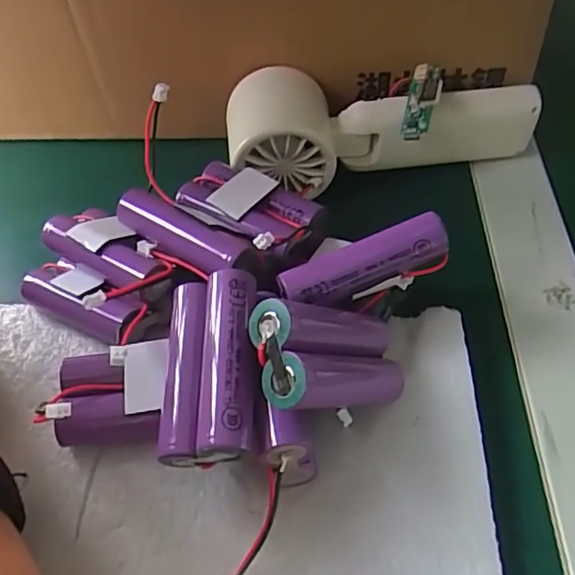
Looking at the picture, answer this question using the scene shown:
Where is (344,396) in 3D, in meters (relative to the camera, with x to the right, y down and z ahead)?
(0.020, 0.038, 0.202)

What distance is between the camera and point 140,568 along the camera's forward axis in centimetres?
19.9

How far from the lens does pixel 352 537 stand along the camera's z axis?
0.664 feet

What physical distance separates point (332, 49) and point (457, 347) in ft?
0.70

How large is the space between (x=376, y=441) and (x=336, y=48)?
9.77 inches

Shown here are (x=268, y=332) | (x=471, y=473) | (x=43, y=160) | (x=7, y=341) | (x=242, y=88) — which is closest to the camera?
(x=268, y=332)

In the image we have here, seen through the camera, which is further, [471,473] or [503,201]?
[503,201]

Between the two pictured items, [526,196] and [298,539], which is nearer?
[298,539]

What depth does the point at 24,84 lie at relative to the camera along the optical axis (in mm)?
339

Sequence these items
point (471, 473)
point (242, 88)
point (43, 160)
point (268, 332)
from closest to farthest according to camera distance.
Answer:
1. point (268, 332)
2. point (471, 473)
3. point (242, 88)
4. point (43, 160)

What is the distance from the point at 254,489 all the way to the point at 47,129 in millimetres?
266

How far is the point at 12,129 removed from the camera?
1.196 ft

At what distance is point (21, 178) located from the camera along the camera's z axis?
356 millimetres

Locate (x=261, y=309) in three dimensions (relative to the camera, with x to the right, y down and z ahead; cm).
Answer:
(-0.8, 0.7, 18.9)

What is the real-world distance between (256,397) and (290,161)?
150 mm

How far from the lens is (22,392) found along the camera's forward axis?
24.4 centimetres

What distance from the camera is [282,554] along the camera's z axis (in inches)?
7.85

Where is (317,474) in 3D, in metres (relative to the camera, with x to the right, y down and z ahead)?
(0.011, 0.067, 0.209)

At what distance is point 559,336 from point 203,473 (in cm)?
16.8

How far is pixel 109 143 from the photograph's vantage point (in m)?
0.37

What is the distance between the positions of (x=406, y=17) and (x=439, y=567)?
287 millimetres

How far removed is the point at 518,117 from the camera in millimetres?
311

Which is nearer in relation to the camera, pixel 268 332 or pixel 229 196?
pixel 268 332
